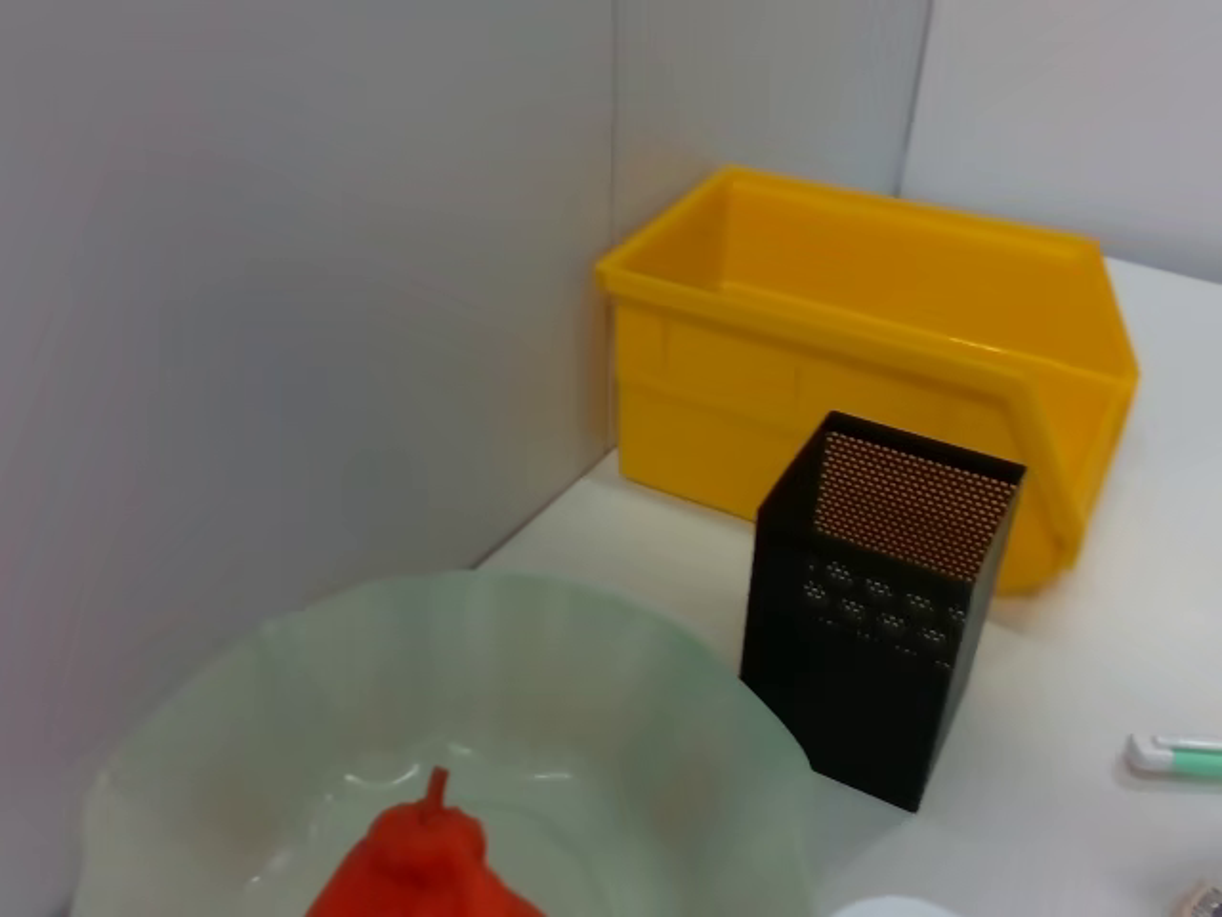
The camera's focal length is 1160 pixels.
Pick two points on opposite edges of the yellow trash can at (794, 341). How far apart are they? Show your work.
True span: about 23.8 cm
Edge pixels: (598, 282), (1117, 440)
Apparent span = sqrt((1117 - 598)^2 + (440 - 282)^2) = 543 px
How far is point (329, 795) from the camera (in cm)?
40.7
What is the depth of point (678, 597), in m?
0.508
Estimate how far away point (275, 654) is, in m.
0.395
